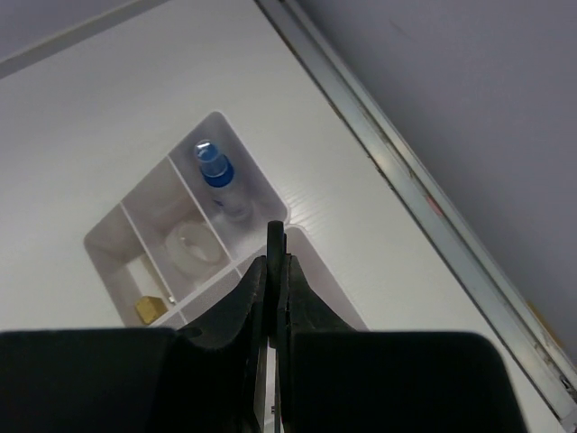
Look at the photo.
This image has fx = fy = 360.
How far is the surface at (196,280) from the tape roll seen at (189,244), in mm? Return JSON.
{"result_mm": 32}
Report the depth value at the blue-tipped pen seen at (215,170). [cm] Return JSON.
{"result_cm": 25.1}
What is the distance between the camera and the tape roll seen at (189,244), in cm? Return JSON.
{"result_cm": 31.5}
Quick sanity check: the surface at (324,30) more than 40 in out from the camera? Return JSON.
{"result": false}
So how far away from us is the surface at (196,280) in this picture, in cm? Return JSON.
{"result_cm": 31.9}
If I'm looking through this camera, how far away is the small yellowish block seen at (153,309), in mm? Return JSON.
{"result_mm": 306}
